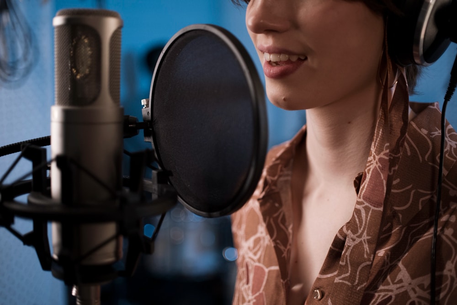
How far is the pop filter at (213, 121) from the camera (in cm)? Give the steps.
Opposite edges: (178, 32), (240, 208)
Real size parallel to the image plane ≈ 22.0 cm
Size in the image = √((240 - 178)² + (208 - 32)²) = 187 px
Focal length ≈ 430 px
Distance from the camera = focal length × real size / size in the image = 430 × 22.0 / 187 = 50.6 cm
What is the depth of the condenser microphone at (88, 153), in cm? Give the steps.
Opposite edges: (88, 9), (86, 267)
Real size parallel to the image plane ≈ 24.7 cm
Size in the image = √((88 - 86)² + (267 - 9)²) = 258 px
Distance from the camera = focal length × real size / size in the image = 430 × 24.7 / 258 = 41.2 cm
